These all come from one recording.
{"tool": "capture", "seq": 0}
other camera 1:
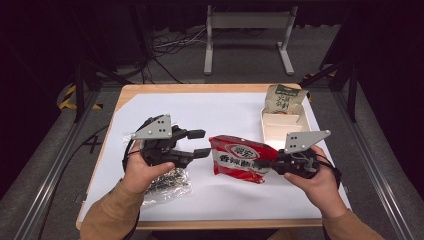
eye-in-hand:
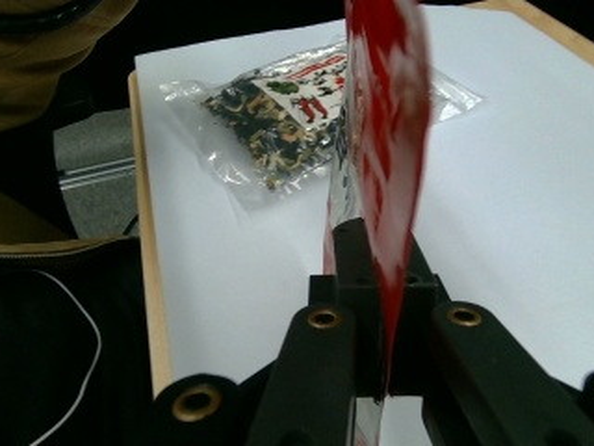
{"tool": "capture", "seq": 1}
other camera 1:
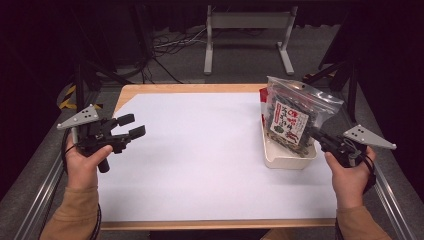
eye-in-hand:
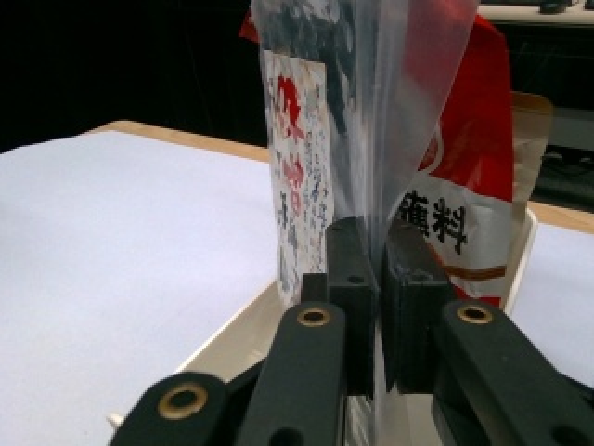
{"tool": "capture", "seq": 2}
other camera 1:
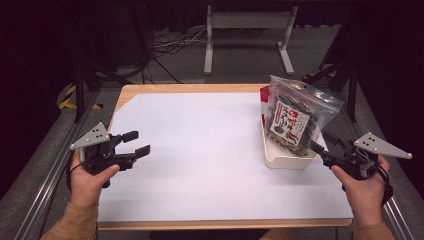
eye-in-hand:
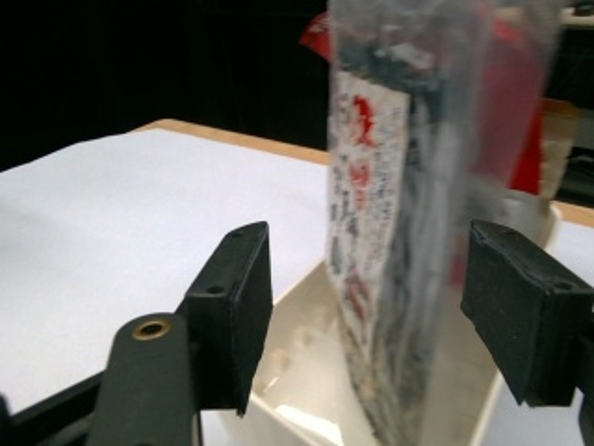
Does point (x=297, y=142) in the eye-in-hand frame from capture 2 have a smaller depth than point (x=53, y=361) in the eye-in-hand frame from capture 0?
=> Nope
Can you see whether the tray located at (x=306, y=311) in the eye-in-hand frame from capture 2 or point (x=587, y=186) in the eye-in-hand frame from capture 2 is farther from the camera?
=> point (x=587, y=186) in the eye-in-hand frame from capture 2
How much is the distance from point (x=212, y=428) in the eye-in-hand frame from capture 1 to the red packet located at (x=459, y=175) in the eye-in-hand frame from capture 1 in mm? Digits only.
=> 168
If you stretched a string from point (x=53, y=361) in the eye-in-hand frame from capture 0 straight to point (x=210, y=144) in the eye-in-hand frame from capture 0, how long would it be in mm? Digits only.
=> 211
